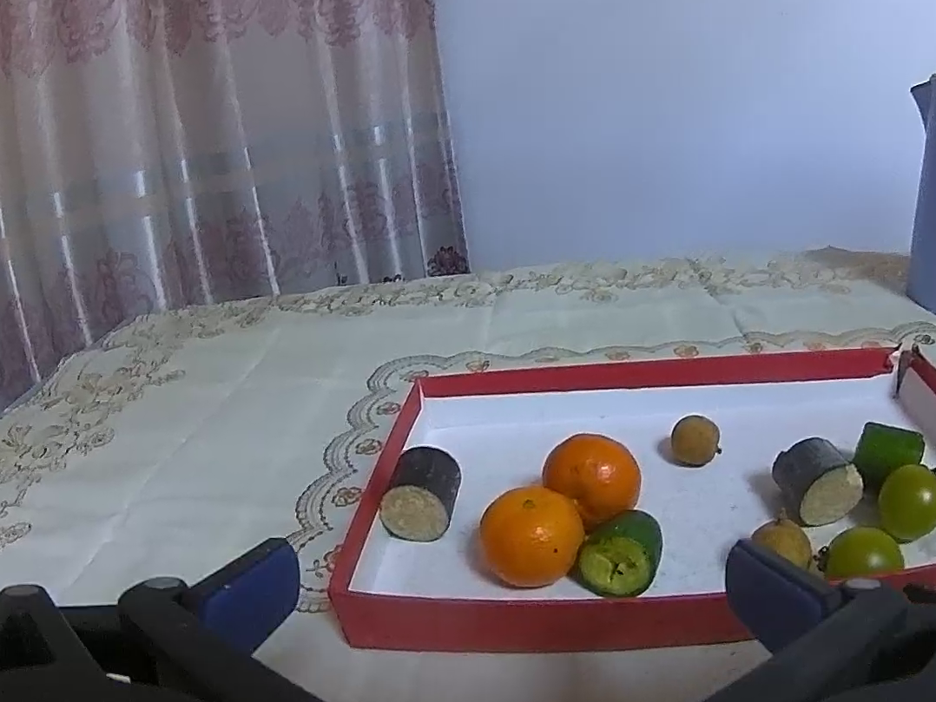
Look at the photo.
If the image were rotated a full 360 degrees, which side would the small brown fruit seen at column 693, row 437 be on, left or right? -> right
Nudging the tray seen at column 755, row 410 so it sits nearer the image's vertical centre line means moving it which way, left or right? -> left
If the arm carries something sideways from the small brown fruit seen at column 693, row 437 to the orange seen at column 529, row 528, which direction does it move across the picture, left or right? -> left
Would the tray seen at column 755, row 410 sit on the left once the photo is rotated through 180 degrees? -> yes
